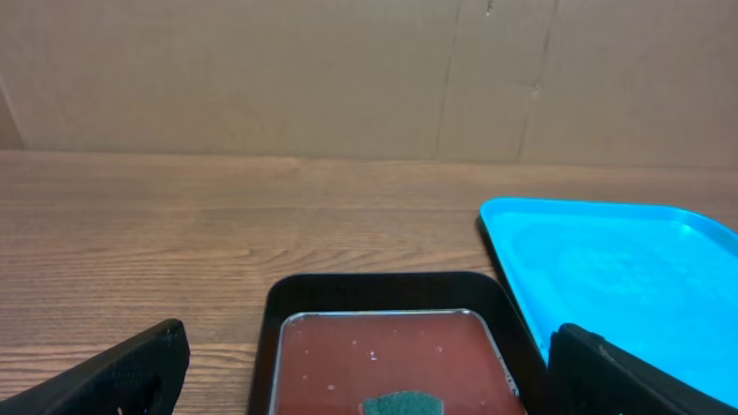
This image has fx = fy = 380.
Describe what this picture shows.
Two black gripper fingers reach over a wood-grain table with a black-rimmed, reddish-brown container holding a green object, a bright blue tray to the right, and a plain tan wall behind.

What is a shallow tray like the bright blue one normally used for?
It is normally used for holding or carrying things.

What depth does the camera see pixel [437, 242] at? [inches]
About 16.7 inches from the camera.

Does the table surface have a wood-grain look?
Yes, it does.

